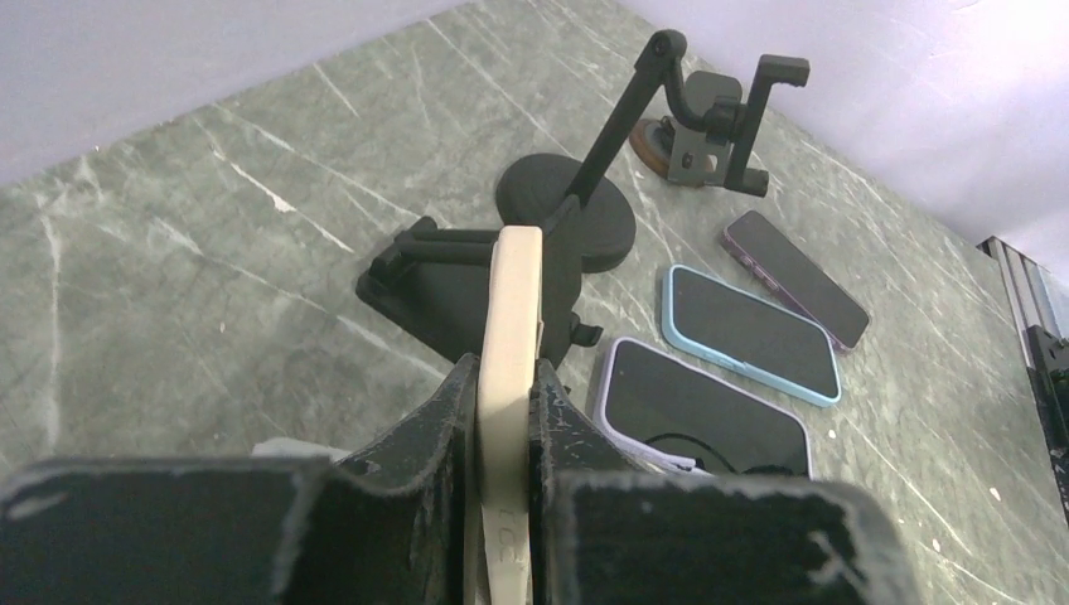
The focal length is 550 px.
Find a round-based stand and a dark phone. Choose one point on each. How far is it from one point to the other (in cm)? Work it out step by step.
Round-based stand: pixel (536, 179), depth ≈ 41.0 cm
Dark phone: pixel (759, 245), depth ≈ 48.5 cm
Difference across the image ≈ 20.4 cm
Depth difference = 48.5 - 41.0 = 7.5 cm
Total distance = √(difference across the image² + depth difference²) = √(20.4² + 7.5²) = 21.7 cm
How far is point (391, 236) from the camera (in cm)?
34.6
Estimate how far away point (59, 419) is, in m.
0.222
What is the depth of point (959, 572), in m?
0.363
